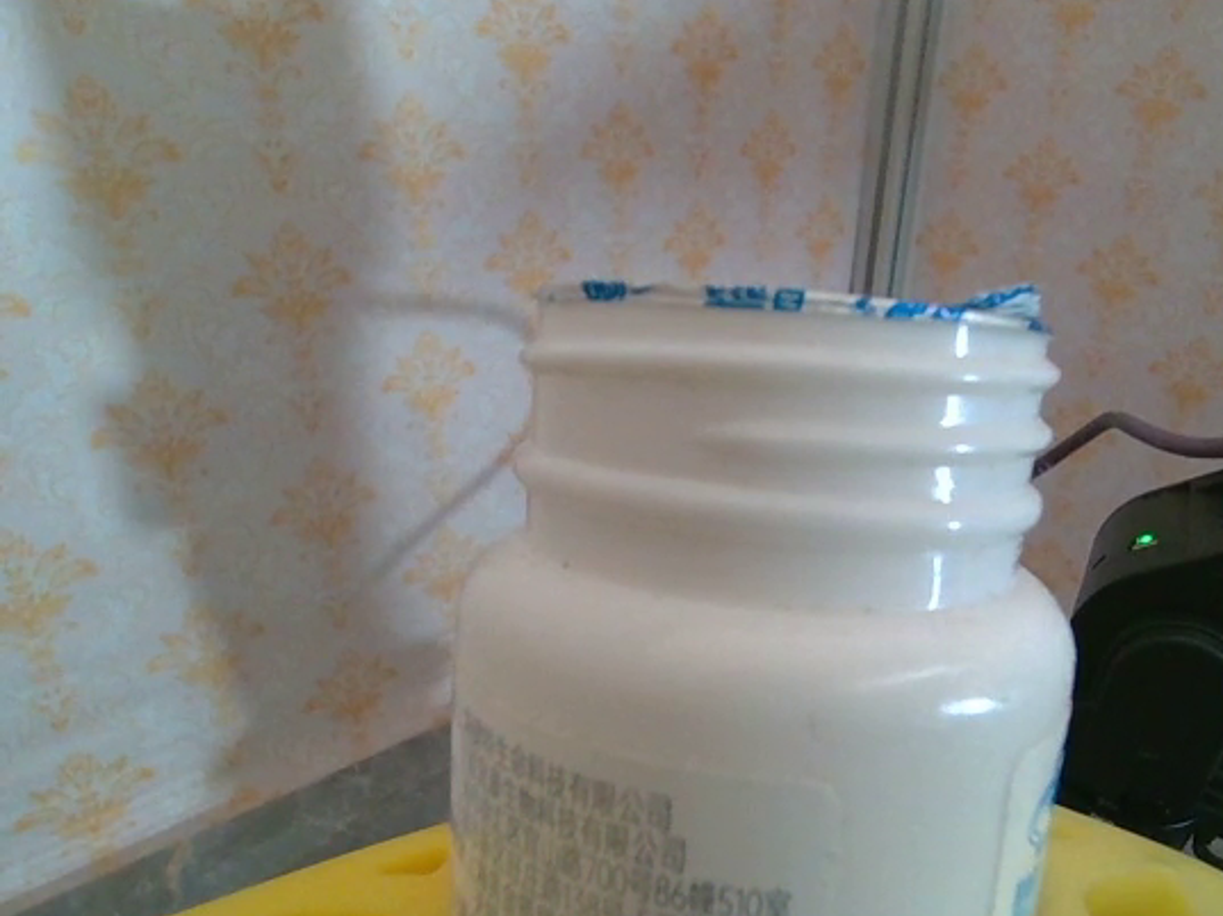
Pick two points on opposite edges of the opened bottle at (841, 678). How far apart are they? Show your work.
Real size ≈ 4.1 cm
Opposite edges: (454, 672), (1071, 683)
Size in pixels = sqrt((1071 - 454)^2 + (683 - 672)^2) = 617 px
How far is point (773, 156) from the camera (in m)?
0.668
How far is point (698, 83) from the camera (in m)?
0.594
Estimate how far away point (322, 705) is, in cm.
54.0
